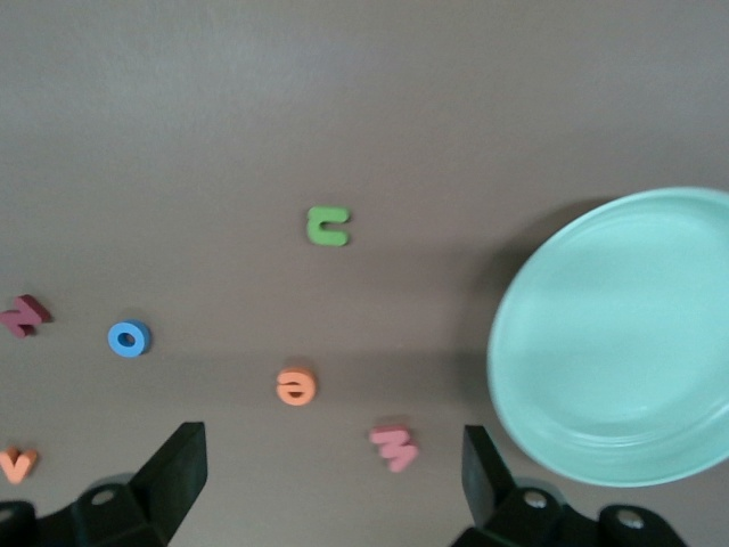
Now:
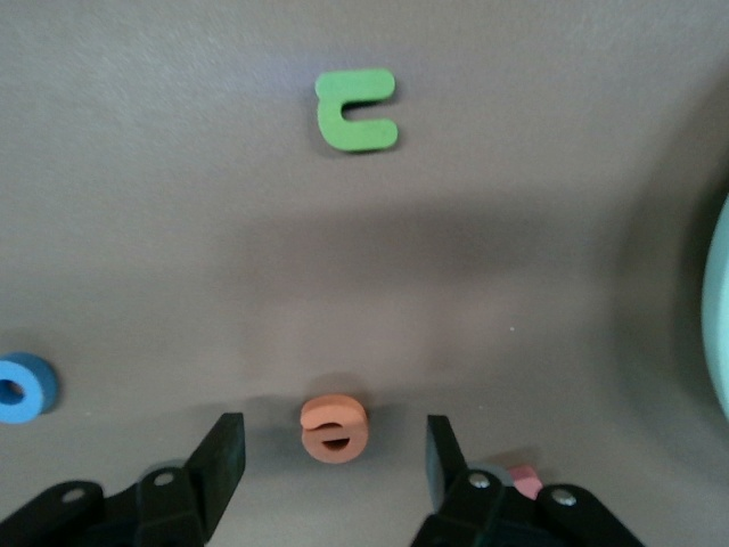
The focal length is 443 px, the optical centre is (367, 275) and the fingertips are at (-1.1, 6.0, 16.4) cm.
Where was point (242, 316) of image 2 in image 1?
[254, 317]
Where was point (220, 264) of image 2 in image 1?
[245, 291]
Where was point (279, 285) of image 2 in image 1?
[276, 304]
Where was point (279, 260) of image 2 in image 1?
[278, 292]
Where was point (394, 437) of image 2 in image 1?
[330, 395]
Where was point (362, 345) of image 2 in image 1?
[317, 342]
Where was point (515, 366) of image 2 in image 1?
[400, 367]
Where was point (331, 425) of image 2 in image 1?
[294, 383]
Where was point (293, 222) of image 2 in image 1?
[287, 274]
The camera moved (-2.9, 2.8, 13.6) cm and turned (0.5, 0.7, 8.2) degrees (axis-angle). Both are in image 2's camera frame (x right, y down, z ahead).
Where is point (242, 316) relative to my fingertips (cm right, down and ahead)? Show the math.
Same point in image 1: (254, 317)
Lens distortion: small, but the parallax is too slight for a reliable depth
Depth ≈ 16.0 cm
Right of the camera = (x − centre x) × depth / focal length = (242 − 367) × 16.0 / 443 = -4.5 cm
Down from the camera = (y − centre y) × depth / focal length = (316 − 275) × 16.0 / 443 = 1.5 cm
From the fingertips = (right, down, depth) − fingertips = (-4.5, 1.5, 16.0) − (-1.1, 6.0, 16.4) = (-3.4, -4.5, -0.4) cm
Between the fingers? no
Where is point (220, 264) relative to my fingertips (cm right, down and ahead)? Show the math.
Same point in image 1: (245, 291)
Lens distortion: small
Without the rotation = (245, 291) rotated by (-0.5, -0.7, -8.2) degrees = (243, 313)
Parallax in y = 313 − 264 = 49 px
Pixels from centre = 313 − 275 = 38 px
Depth = (focal length × move down − pixels from centre × move ahead) / parallax = (443 × 2.8 − 38 × 13.6) / 49 = (1240.4 − 516.8) / 49 = 723.6 / 49 = 14.8 cm
Right of the camera = (x − centre x) × depth / focal length = (220 − 367) × 14.8 / 443 = -4.9 cm
Down from the camera = (y − centre y) × depth / focal length = (264 − 275) × 14.8 / 443 = -0.4 cm
From the fingertips = (right, down, depth) − fingertips = (-4.9, -0.4, 14.8) − (-1.1, 6.0, 16.4) = (-3.8, -6.4, -1.6) cm
Between the fingers? no
